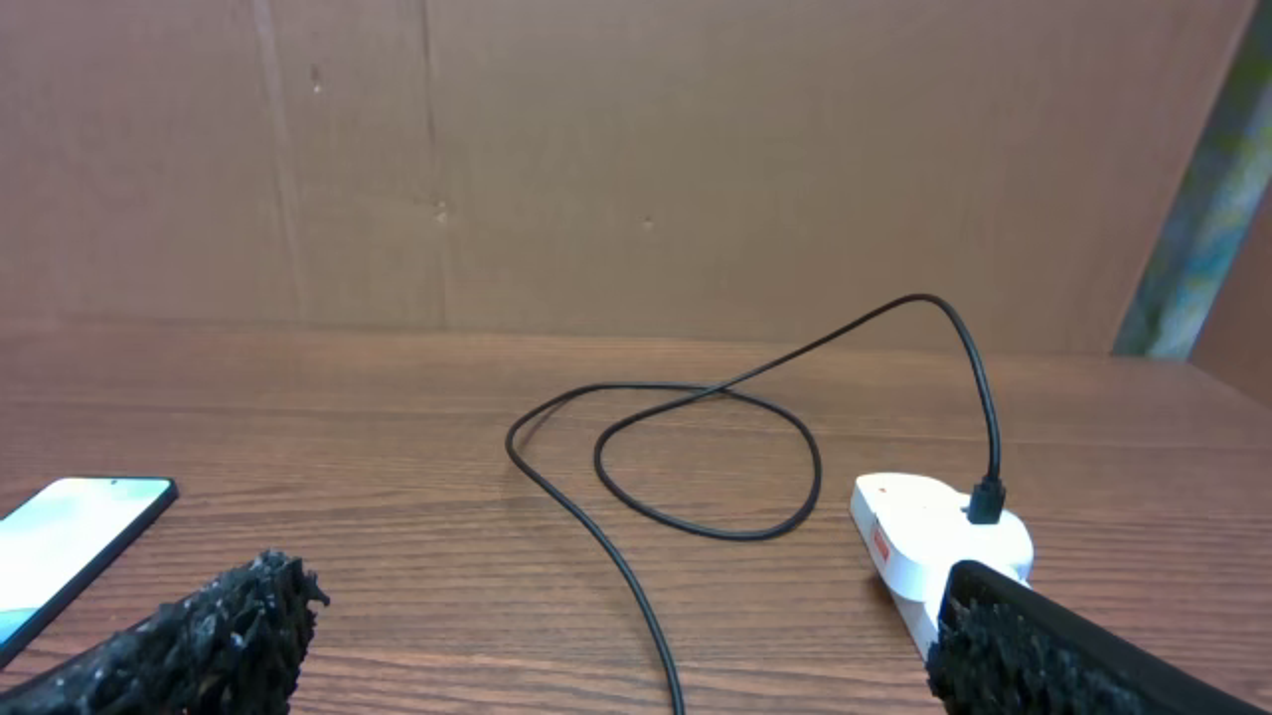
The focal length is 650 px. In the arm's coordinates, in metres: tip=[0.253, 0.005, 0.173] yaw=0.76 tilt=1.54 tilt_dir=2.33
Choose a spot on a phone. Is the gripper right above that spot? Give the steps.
Phone: at (82, 519)
Where the gripper would land: below the image
Error right in the image ≈ -0.304 m
Error up in the image ≈ 0.209 m
Image right, in the arm's axes = (cos(yaw), sin(yaw)) = (cos(0.76), sin(0.76)) = (0.725, 0.689)
Image up, in the arm's axes = (-sin(yaw), cos(yaw)) = (-0.689, 0.725)
Move = error right × image right + error up × image up = -0.304 × (0.725, 0.689) + 0.209 × (-0.689, 0.725) = (-0.364, -0.058) m
Goal = tip + move = (0.253, 0.005) + (-0.364, -0.058) = (-0.111, -0.053) m
Length of the move = √((-0.364)² + (-0.058)²) = 0.369 m
Lined up (within 0.02 m)? 0.369 ≥ 0.02, so no
